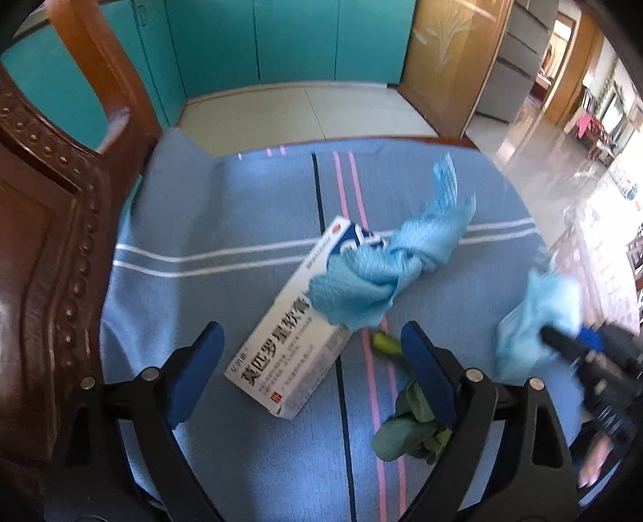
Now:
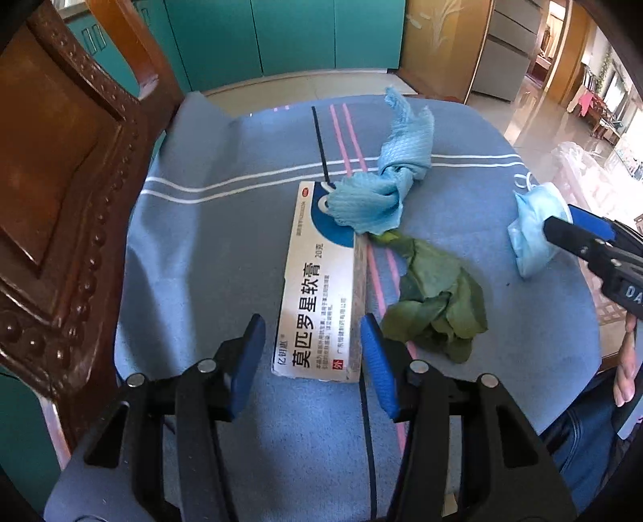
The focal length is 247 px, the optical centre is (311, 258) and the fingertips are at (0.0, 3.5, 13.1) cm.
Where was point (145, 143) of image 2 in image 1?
[110, 211]
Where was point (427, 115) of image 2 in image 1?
[470, 207]
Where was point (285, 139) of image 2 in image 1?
[279, 199]
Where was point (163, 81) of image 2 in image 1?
[136, 116]
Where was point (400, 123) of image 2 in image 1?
[437, 204]
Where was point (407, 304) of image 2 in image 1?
[401, 422]
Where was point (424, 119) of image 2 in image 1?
[465, 210]
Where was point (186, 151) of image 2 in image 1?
[162, 208]
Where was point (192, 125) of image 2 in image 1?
[169, 174]
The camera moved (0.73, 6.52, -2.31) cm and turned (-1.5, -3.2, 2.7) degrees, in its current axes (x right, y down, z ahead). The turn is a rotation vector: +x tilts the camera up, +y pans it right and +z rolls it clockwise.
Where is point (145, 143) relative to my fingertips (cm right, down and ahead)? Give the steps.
In image 1: (110, 211)
Lens distortion: too large to triangulate
Depth by eye ≈ 14.4 cm
Right of the camera ≈ -12.8 cm
Down from the camera ≈ -8.9 cm
From the fingertips = (right, down, depth) - fingertips = (-12.8, -8.9, 14.4) - (0.0, 3.5, 13.1) = (-12.8, -12.4, 1.3) cm
Between the fingers? no
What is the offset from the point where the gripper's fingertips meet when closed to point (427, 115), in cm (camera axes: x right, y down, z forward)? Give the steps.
In image 1: (470, 207)
Lens distortion: too large to triangulate
Depth by eye ≈ 16.3 cm
Right of the camera ≈ 9.7 cm
Down from the camera ≈ -11.9 cm
From the fingertips = (right, down, depth) - fingertips = (9.7, -11.9, 16.3) - (0.0, 3.5, 13.1) = (9.7, -15.4, 3.2) cm
Between the fingers? no
